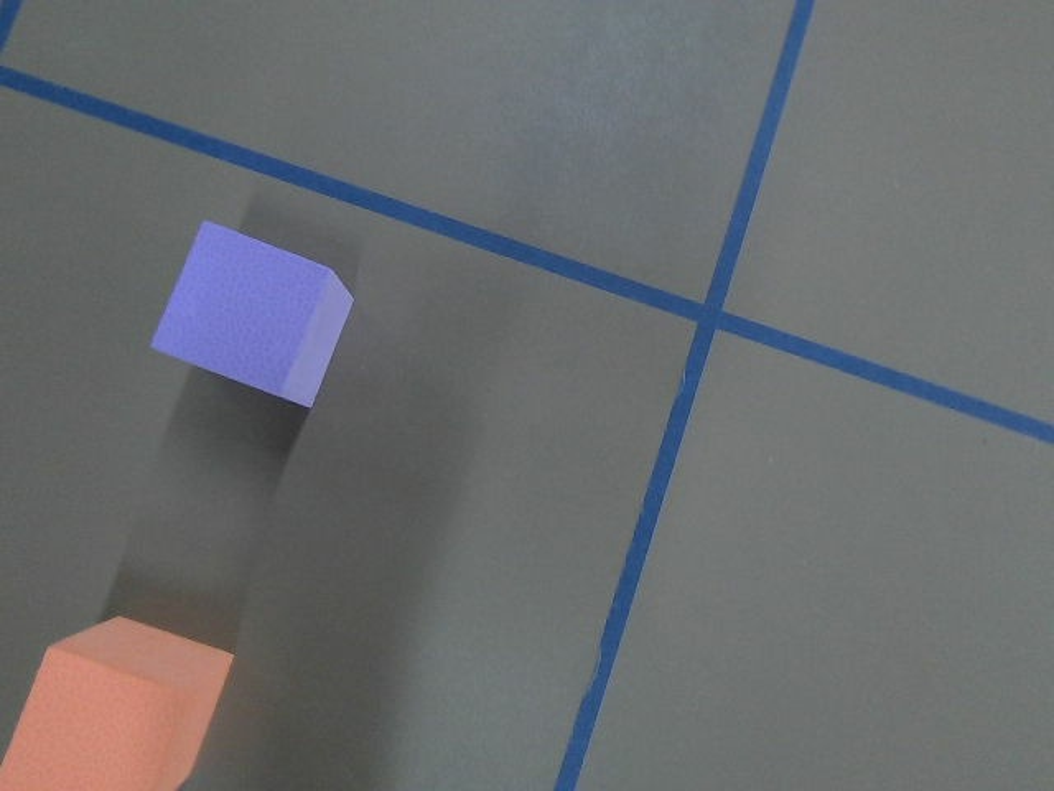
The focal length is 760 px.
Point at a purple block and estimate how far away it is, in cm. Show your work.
Position in the image: (254, 313)
Endpoints: (178, 283), (335, 344)
Size in pixels = sqrt((335 - 178)**2 + (344 - 283)**2) = 168 px
True size ~ 7.7 cm
Depth = focal length * true size / size in pixels = 760 * 7.7 / 168 = 34.8 cm
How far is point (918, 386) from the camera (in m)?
0.414
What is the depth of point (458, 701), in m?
0.385
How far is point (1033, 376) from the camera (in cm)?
41.9
